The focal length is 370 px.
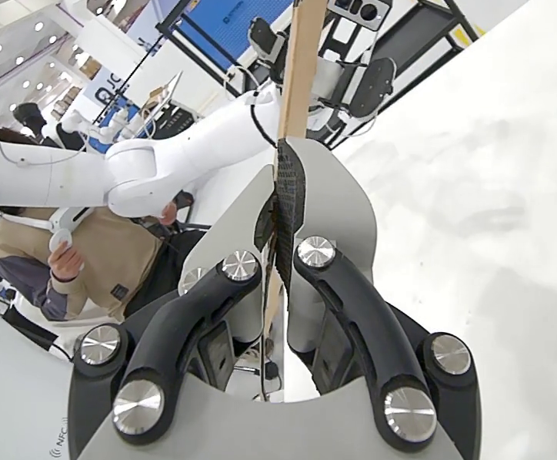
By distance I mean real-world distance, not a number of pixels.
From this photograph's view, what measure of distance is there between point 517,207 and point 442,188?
0.099 meters

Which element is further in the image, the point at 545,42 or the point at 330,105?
the point at 545,42

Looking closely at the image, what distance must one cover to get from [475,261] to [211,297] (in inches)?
14.19

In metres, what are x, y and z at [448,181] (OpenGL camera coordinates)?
(0.203, 0.055, -0.449)

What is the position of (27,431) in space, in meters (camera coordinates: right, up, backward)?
(-0.249, -0.196, -0.393)

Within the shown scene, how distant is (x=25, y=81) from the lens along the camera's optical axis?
4.725 meters

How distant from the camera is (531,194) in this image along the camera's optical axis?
35.8 cm

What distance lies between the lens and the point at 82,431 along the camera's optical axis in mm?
69

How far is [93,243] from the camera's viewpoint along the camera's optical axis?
1054 mm

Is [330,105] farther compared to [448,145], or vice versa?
[448,145]

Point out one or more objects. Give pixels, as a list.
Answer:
- carton (308, 15)

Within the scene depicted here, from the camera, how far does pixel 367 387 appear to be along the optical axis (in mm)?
70

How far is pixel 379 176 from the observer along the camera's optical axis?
1.815ft

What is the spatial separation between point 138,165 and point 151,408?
21.90 inches

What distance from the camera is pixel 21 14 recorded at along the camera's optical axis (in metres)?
4.173

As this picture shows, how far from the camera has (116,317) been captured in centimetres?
110.8

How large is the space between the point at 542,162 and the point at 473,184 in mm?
76

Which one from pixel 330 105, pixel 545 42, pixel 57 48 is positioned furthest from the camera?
pixel 57 48
